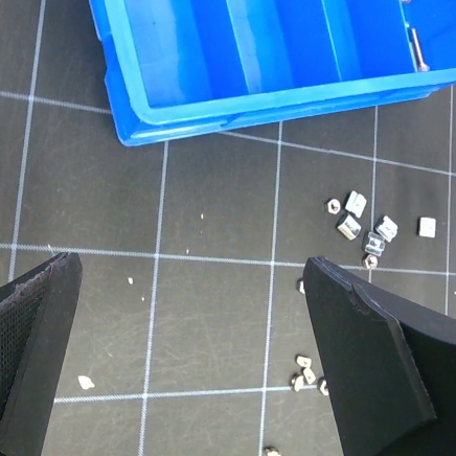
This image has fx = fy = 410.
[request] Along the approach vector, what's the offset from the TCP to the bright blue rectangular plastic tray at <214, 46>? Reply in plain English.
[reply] Along the gripper's pointing direction, the bright blue rectangular plastic tray at <214, 46> lies ahead of the fingertips by 22.7 cm.
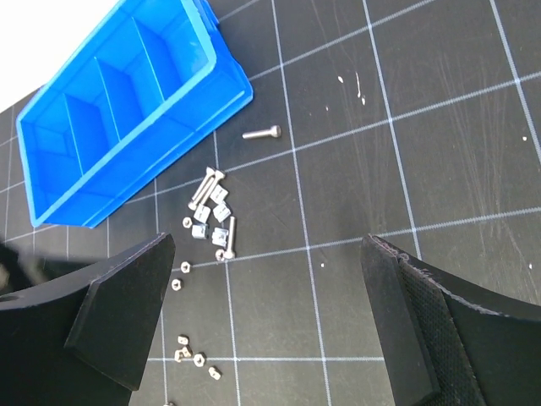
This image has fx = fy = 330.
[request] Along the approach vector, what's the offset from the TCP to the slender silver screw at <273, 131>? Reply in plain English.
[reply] Along the gripper's pointing direction, the slender silver screw at <273, 131> lies ahead of the fingertips by 21.8 cm.
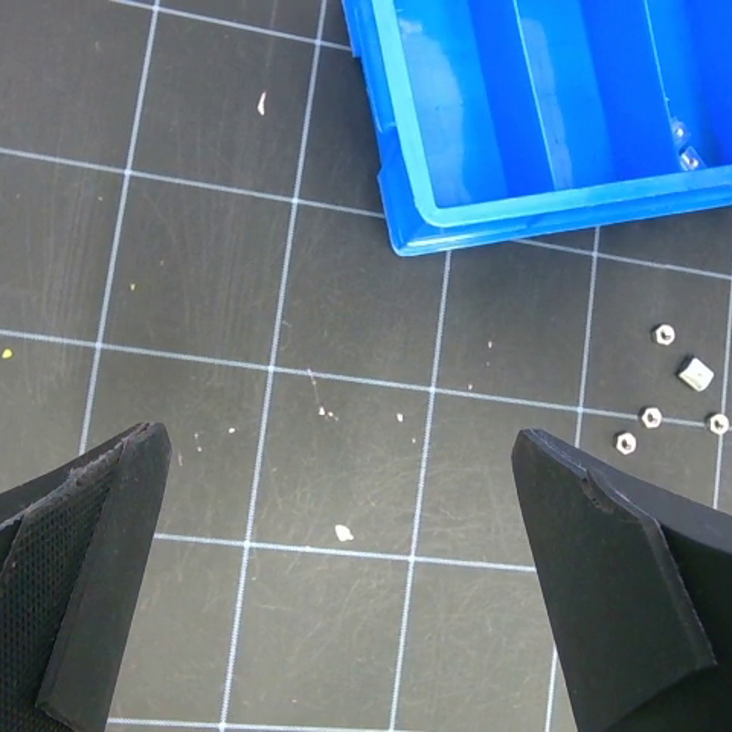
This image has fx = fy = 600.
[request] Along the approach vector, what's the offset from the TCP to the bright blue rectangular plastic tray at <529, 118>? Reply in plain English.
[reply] Along the gripper's pointing direction, the bright blue rectangular plastic tray at <529, 118> lies ahead of the fingertips by 25.8 cm.
